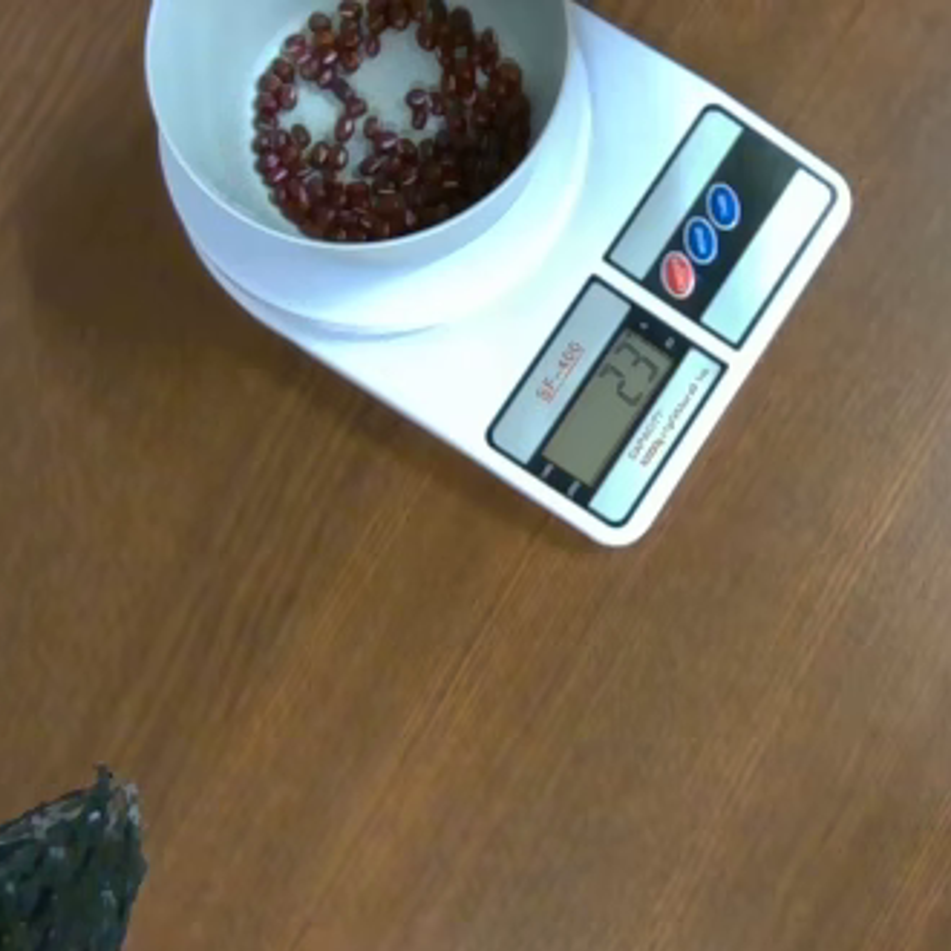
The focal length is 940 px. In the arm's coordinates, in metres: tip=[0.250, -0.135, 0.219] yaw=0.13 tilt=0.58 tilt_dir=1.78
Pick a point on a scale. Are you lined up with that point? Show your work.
Scale: at (635, 275)
Where the gripper would land: (618, 699)
Error right in the image ~ 0.005 m
Error up in the image ~ 0.143 m
Image right, in the arm's axes = (cos(yaw), sin(yaw)) = (cos(0.13), sin(0.13)) = (0.992, 0.130)
Image up, in the arm's axes = (-sin(yaw), cos(yaw)) = (-0.130, 0.992)
Move = error right * image right + error up * image up = 0.005 * (0.992, 0.130) + 0.143 * (-0.130, 0.992) = (-0.014, 0.143) m
Goal = tip + move = (0.250, -0.135) + (-0.014, 0.143) = (0.236, 0.008) m
Length of the move = sqrt((-0.014)**2 + 0.143**2) = 0.144 m
Lined up (within 0.02 m)? 0.144 >= 0.02, so no
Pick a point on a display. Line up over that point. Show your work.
Display: at (623, 387)
Where the gripper would land: (618, 699)
Error right in the image ~ 0.001 m
Error up in the image ~ 0.104 m
Image right, in the arm's axes = (cos(yaw), sin(yaw)) = (cos(0.13), sin(0.13)) = (0.992, 0.130)
Image up, in the arm's axes = (-sin(yaw), cos(yaw)) = (-0.130, 0.992)
Move = error right * image right + error up * image up = 0.001 * (0.992, 0.130) + 0.104 * (-0.130, 0.992) = (-0.013, 0.103) m
Goal = tip + move = (0.250, -0.135) + (-0.013, 0.103) = (0.237, -0.032) m
Length of the move = sqrt((-0.013)**2 + 0.103**2) = 0.104 m
Lined up before moving (within 0.02 m)? 0.104 >= 0.02, so no
